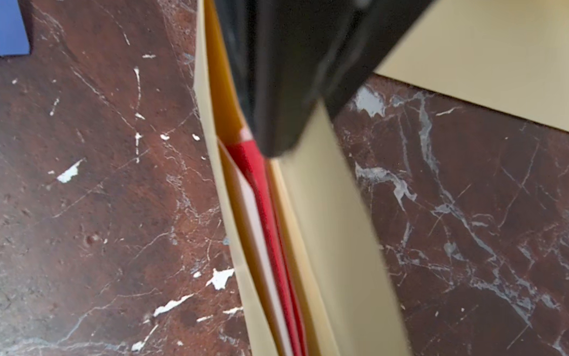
which farther the spot at (x=562, y=296) vs the spot at (x=162, y=287) = the spot at (x=562, y=296)
sensor-to-spot at (x=6, y=35) distance = 7 inches
closest between the spot at (x=508, y=277) and the spot at (x=76, y=330) = the spot at (x=76, y=330)
distance camera to the spot at (x=120, y=278) = 7 inches
estimated depth of the spot at (x=373, y=92) = 8 inches
true distance the spot at (x=562, y=296) to the spot at (x=162, y=287) = 10 inches
